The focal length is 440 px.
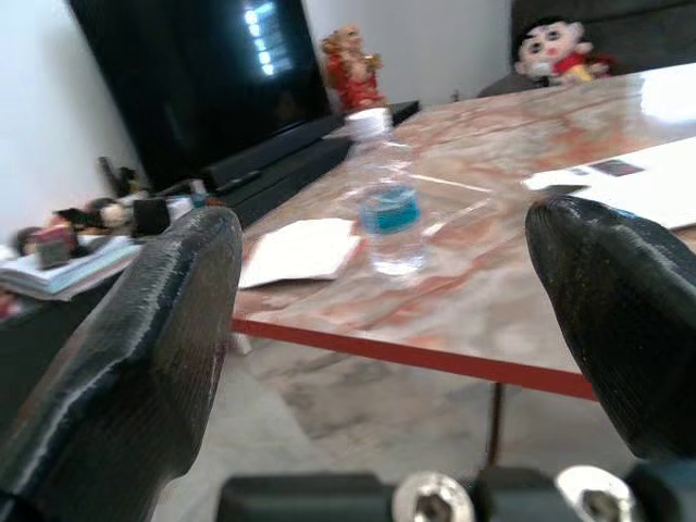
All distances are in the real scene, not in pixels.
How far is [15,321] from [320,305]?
0.860 meters

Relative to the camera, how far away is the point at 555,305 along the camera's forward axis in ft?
0.296

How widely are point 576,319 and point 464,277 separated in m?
0.273

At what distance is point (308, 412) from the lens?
1229 millimetres

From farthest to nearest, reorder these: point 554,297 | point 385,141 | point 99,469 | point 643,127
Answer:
point 643,127, point 385,141, point 554,297, point 99,469

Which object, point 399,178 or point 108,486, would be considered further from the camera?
point 399,178

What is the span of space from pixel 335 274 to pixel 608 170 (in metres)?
0.265

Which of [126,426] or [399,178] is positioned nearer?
[126,426]

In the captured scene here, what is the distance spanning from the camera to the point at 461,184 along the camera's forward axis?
1.733 feet

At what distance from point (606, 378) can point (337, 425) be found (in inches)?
46.23

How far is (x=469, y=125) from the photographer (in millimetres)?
779

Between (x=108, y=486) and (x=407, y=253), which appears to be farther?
(x=407, y=253)

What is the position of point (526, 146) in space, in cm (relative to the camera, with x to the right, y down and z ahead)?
(24.5, -15.3, 60.0)

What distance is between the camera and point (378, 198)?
0.343 m

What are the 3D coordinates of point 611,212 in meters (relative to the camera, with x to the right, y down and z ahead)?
(0.046, -0.008, 0.076)

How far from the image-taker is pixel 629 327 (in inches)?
2.59

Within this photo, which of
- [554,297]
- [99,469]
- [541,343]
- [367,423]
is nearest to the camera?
[99,469]

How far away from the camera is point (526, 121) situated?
714 mm

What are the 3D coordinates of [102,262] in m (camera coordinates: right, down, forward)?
(-0.558, 0.010, 1.000)

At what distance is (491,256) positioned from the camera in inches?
14.48

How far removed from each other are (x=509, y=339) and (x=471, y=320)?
0.032 m

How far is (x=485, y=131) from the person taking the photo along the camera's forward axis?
72.0 cm

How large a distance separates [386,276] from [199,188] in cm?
123.3
